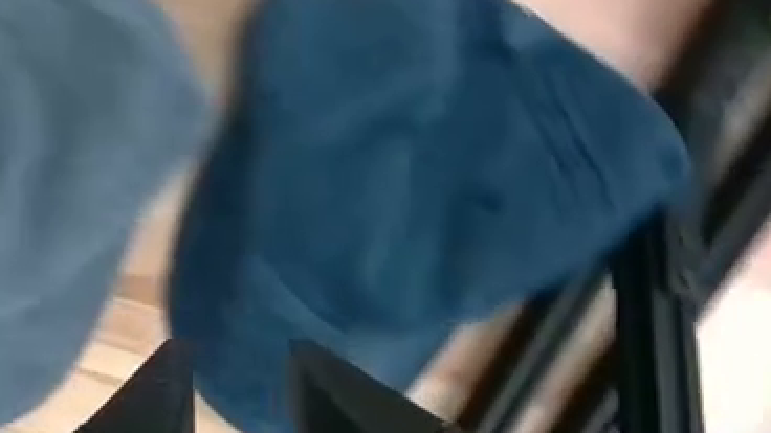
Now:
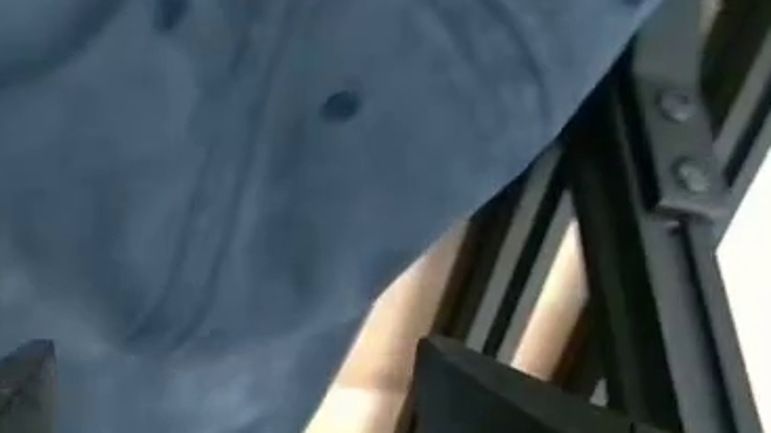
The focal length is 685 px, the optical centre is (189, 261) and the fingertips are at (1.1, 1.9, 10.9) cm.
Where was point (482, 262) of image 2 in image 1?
[532, 327]
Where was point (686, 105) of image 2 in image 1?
[692, 234]
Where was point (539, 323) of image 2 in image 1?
[573, 360]
